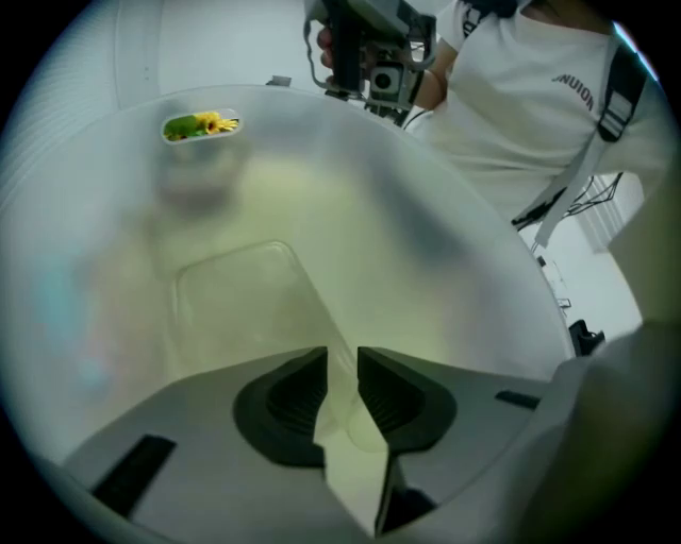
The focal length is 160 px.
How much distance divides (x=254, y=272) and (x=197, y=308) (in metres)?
0.113

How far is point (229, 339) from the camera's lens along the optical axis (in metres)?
0.200

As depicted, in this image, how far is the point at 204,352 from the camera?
0.587 feet

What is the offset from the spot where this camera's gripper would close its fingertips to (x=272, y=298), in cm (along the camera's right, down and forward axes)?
(-12.0, -0.7, 14.1)

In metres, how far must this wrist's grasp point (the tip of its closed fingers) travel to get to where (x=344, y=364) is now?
0.158

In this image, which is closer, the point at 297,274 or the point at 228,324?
the point at 228,324

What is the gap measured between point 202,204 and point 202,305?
0.159 meters

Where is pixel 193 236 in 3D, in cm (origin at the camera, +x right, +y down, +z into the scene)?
(-26.1, -5.9, 22.0)

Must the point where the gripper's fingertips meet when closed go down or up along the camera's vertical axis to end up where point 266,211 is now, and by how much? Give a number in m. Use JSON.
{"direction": "up", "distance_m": 0.158}

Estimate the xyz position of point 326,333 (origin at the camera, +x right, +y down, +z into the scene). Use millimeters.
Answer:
(-25, 104, 253)

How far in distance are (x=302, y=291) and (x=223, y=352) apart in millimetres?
157

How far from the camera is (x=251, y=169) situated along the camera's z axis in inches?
7.76

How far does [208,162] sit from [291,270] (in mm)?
213

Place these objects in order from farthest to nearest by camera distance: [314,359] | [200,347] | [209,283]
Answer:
[209,283], [200,347], [314,359]

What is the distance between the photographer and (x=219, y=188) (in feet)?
0.631

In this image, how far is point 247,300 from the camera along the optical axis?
236mm

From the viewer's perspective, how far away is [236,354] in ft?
0.637

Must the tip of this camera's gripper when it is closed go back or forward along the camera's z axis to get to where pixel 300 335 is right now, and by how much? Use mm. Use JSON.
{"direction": "forward", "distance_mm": 129}

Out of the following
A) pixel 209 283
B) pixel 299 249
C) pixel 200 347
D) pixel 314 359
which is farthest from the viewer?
pixel 299 249

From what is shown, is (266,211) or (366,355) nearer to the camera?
(366,355)

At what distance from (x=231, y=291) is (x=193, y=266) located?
0.092m

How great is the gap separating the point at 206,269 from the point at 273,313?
146 millimetres

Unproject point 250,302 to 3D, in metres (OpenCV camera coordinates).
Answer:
(-0.146, 0.052, 0.236)

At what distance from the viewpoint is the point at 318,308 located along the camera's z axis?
26.7cm

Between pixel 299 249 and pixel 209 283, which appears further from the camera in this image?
pixel 299 249

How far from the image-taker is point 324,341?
0.802ft

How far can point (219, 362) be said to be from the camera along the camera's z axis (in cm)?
18.0
